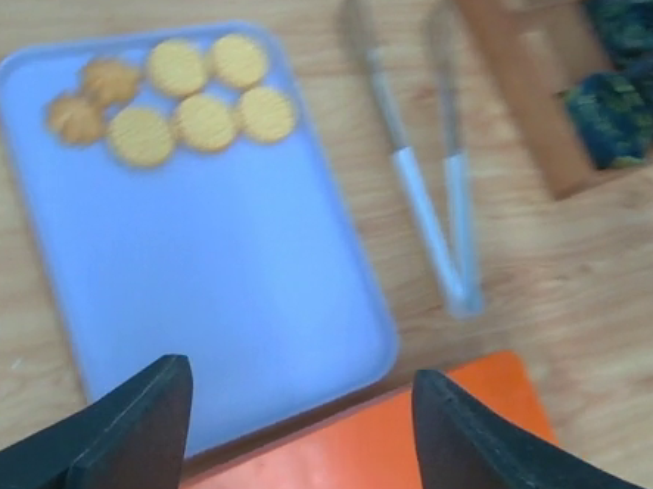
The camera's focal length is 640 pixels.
Work out how far left or right the golden cookie at (x=142, y=139) is from the claw.
Left 4.6 inches.
gripper pushed 8 inches where it points... still short of the golden cookie at (x=142, y=139)?
Yes.
